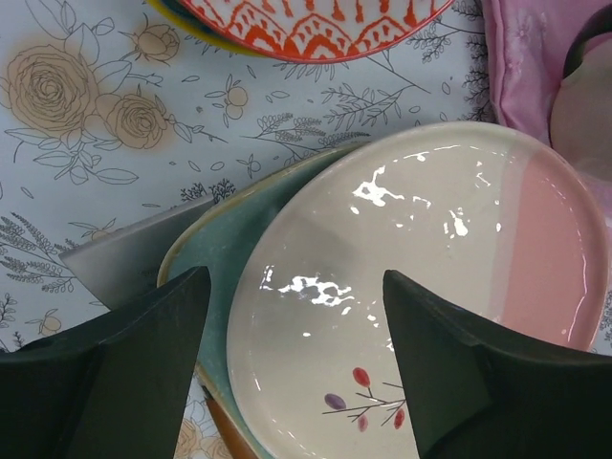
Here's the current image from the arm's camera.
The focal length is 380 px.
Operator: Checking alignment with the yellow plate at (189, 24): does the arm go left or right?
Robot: left
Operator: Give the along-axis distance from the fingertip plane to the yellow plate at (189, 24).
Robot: approx. 0.047 meters
